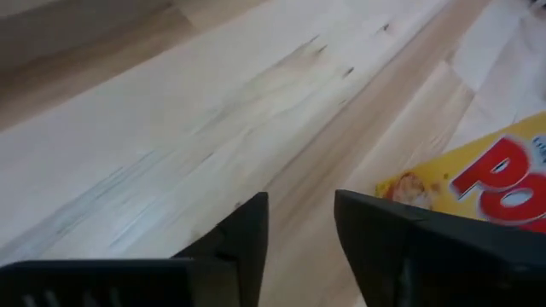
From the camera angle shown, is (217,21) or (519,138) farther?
(217,21)

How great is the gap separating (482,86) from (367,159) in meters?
0.17

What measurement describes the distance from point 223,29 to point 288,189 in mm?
115

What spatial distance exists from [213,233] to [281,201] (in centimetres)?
8.5

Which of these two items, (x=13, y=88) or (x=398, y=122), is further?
(x=398, y=122)

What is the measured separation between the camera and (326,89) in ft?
0.63

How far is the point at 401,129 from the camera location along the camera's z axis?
0.20 meters

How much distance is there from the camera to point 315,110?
183 millimetres

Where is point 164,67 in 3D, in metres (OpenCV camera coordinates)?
(-0.064, -0.051, 0.159)

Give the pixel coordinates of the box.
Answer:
[478,178]

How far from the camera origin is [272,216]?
14.7 centimetres

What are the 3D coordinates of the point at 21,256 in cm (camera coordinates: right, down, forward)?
(-10.1, 4.0, 10.9)

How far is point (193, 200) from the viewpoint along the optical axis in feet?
0.45

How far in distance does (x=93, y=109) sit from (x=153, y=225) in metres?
0.07

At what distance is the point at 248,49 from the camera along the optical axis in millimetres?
184

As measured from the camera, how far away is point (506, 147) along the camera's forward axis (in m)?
0.12

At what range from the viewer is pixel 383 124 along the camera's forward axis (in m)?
0.20

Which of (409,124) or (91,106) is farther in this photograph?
(409,124)
